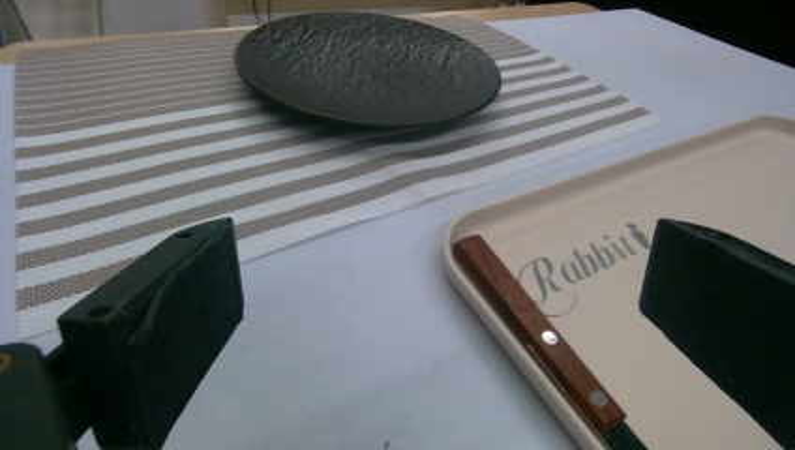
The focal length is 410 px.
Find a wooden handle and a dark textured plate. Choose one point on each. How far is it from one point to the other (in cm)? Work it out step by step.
Wooden handle: pixel (509, 299), depth ≈ 17.7 cm
Dark textured plate: pixel (362, 70), depth ≈ 33.8 cm
Gap across the image ≈ 17.8 cm
Depth gap = 33.8 - 17.7 = 16.1 cm
Straight-line distance = sqrt(gap across the image^2 + depth gap^2) = sqrt(17.8^2 + 16.1^2) = 24.0 cm
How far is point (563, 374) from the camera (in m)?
0.156
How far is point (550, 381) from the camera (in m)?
0.158
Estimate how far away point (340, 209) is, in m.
0.226
